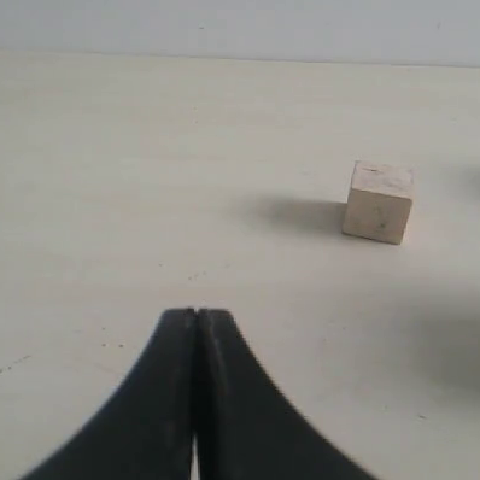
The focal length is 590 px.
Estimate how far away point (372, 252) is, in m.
0.40
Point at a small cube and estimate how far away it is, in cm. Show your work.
Location: (379, 209)
Edges: (373, 238), (386, 165)
Span in pixels = √((386 − 373)² + (238 − 165)²) = 74 px
Physical span ≈ 5.2 cm
Distance = focal length × physical span ÷ span in pixels = 590 × 5.2 ÷ 74 = 41.5 cm
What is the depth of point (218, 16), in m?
0.64
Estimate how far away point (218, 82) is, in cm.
61.7
